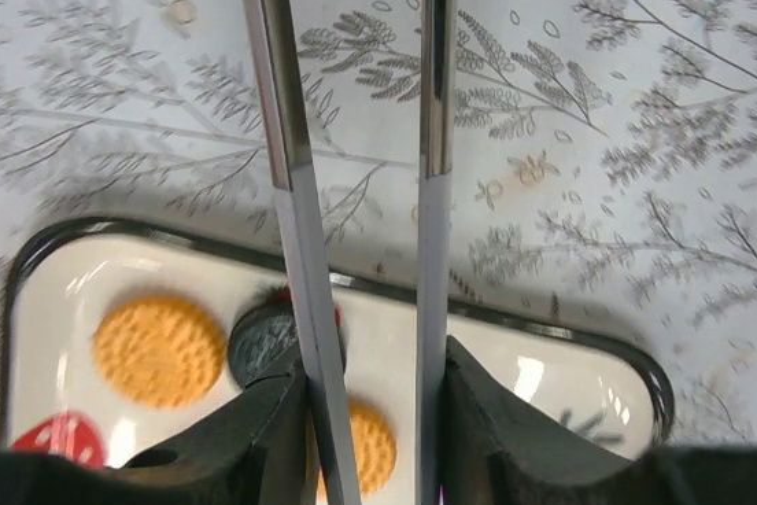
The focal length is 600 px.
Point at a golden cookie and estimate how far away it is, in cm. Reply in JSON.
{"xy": [161, 349], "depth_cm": 22.7}
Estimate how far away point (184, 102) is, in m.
0.205
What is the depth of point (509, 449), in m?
0.073
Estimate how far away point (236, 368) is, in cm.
23.1
